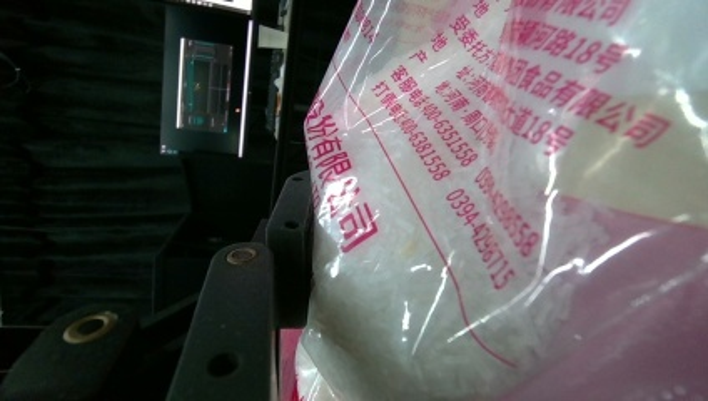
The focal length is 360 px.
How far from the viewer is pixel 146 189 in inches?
102.85

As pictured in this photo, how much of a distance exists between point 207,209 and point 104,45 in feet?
4.319

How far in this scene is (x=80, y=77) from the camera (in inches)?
92.48

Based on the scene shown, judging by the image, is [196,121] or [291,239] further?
[196,121]

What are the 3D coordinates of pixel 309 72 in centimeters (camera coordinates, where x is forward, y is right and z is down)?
(210.9, -25.9, -74.6)

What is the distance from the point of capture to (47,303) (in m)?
2.714

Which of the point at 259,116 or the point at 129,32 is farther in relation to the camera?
the point at 129,32

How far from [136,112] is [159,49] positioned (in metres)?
0.455

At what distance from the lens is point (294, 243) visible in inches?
3.37

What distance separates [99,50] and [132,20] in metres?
0.295

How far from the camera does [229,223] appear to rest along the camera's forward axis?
2118mm

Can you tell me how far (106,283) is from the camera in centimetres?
274.1

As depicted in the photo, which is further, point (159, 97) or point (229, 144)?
point (159, 97)

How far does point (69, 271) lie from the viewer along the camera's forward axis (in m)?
2.686

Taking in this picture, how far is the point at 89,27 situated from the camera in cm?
227.8

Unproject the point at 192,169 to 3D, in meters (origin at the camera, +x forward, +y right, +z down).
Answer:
(2.003, -0.893, -0.173)

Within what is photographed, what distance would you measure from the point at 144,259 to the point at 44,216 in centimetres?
73.1
